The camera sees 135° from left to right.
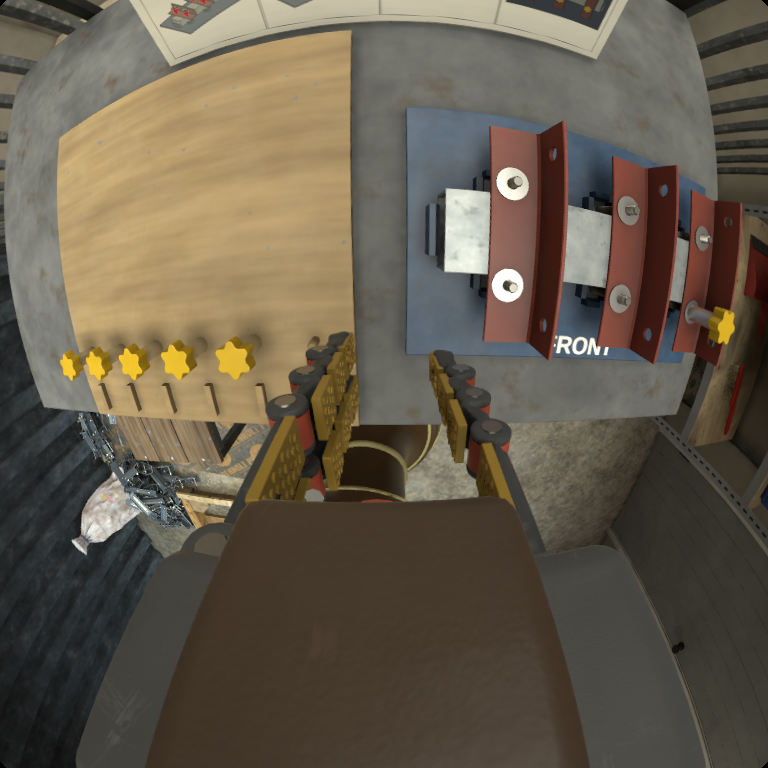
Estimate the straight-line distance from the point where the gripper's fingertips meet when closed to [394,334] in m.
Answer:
0.129

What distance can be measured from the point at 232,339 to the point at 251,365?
2.6cm

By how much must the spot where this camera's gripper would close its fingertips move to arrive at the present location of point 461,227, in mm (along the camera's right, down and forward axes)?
(49, -106, 32)

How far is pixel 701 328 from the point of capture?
0.212m

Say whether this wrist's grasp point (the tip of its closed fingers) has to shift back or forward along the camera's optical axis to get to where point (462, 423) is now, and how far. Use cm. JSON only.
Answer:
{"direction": "back", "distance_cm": 5.6}

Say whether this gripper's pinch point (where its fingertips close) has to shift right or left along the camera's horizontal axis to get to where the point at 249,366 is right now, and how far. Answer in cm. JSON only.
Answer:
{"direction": "left", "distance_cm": 11.1}

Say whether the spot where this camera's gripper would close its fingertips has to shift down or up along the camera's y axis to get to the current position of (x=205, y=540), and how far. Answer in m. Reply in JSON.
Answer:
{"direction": "down", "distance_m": 0.032}

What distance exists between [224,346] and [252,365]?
1.15 inches

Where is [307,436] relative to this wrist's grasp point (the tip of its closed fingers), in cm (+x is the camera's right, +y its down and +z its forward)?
(-3.1, 1.9, -6.1)

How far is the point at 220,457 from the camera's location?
780mm

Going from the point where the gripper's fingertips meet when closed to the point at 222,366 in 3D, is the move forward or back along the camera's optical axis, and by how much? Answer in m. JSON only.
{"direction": "forward", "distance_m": 0.073}

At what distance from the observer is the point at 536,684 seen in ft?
0.045

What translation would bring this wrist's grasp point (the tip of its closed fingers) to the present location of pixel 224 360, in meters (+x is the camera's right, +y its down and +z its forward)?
(-0.133, -0.018, 0.071)

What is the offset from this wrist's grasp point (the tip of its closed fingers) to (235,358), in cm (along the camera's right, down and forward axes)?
(-12.2, -1.9, 7.0)

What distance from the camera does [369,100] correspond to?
0.652 feet

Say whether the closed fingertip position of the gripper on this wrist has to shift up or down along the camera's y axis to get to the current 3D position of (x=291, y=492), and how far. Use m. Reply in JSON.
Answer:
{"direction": "down", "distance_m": 0.033}

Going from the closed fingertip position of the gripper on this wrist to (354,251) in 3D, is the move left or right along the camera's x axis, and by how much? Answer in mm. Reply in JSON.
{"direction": "left", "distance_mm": 30}

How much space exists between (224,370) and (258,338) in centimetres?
4.9

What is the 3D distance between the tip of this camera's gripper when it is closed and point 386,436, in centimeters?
76.6

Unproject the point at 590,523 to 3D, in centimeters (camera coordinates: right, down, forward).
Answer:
(133.3, 90.0, 166.9)
